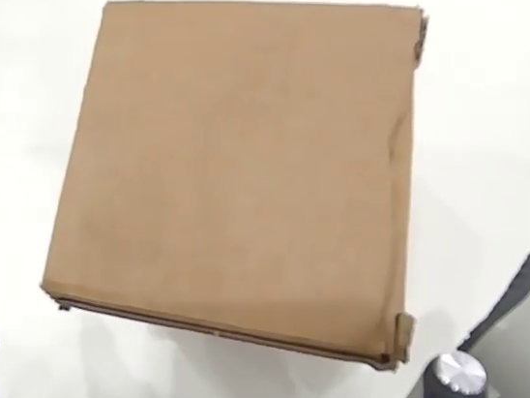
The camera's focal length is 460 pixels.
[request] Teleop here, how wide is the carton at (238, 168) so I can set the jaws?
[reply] 8.1 cm.
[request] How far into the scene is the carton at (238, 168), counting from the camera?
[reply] 10.7 cm.
